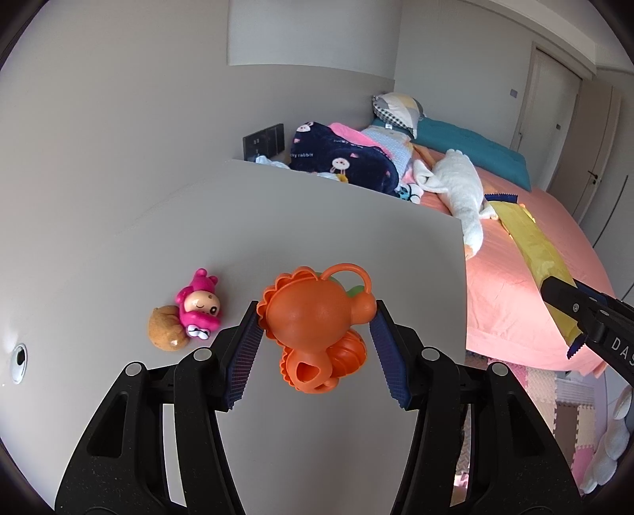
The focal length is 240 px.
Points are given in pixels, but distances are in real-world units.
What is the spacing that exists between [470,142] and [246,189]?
6.024 ft

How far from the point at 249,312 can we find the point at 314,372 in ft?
0.143

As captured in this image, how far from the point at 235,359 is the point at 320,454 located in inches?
5.10

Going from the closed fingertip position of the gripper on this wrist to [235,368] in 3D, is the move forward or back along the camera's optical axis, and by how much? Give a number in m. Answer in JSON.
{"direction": "back", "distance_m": 0.055}

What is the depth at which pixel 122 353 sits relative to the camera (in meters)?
0.167

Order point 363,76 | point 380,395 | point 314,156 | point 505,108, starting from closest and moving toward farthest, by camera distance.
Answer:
point 380,395
point 314,156
point 363,76
point 505,108

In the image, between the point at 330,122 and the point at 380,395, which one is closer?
the point at 380,395

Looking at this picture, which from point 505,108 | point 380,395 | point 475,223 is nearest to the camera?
point 380,395

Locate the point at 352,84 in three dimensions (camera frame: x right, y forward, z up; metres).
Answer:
(0.171, 1.029, 0.860)

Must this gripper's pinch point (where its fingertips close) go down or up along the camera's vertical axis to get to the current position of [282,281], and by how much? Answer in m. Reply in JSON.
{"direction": "up", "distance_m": 0.022}

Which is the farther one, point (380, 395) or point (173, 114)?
point (173, 114)

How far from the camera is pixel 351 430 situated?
15.1 centimetres

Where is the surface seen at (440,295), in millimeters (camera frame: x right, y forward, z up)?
(141, 256, -50)

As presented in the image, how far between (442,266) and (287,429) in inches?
10.27

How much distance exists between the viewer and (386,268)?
28.3cm

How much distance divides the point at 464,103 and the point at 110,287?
10.299 feet

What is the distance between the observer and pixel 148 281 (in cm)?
23.9

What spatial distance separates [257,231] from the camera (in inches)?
12.49

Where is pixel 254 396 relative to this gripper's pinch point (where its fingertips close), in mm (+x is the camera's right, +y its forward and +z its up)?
(-51, 36, -80)

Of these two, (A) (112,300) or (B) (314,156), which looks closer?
(A) (112,300)

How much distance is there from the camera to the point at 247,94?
456 mm

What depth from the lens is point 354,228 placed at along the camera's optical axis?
0.336m

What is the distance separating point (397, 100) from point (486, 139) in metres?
0.817

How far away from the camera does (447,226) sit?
14.26 inches

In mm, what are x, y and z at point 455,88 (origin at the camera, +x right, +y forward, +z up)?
(1527, 1949, 1833)

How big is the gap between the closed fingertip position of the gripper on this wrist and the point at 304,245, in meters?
0.178

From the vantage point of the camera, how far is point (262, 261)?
27.8cm
